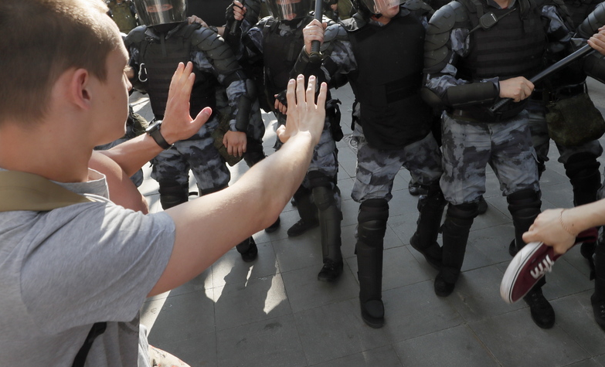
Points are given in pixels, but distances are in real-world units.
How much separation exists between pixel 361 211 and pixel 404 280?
24.4 inches

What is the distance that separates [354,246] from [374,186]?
981mm

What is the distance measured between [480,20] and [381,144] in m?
0.92

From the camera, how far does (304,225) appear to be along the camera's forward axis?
4.21 meters

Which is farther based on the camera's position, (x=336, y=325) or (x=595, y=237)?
(x=336, y=325)

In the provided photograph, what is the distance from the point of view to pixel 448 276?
3.14 meters

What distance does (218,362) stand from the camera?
2.89m

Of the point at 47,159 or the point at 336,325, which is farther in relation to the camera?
the point at 336,325

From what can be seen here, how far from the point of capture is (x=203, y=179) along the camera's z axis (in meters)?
3.80

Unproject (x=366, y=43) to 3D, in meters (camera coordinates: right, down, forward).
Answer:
(0.39, -0.84, 2.93)

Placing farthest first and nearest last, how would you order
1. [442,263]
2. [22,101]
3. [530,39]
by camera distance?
1. [442,263]
2. [530,39]
3. [22,101]

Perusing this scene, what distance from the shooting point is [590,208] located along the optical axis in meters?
1.56

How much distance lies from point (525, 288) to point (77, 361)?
140 cm

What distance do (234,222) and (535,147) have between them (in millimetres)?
3137

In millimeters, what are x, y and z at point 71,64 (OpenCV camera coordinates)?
(-469, -246, 1056)

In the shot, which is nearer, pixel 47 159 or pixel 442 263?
pixel 47 159

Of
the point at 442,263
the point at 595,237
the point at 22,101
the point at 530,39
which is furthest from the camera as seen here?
the point at 442,263

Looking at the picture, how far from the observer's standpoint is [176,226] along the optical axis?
1091 millimetres

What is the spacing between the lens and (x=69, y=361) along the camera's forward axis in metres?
1.09

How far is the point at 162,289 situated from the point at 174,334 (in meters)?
2.27

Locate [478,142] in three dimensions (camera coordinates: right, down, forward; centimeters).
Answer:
(103, -24, 286)

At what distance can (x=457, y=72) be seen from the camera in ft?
9.97

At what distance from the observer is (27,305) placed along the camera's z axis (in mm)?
938
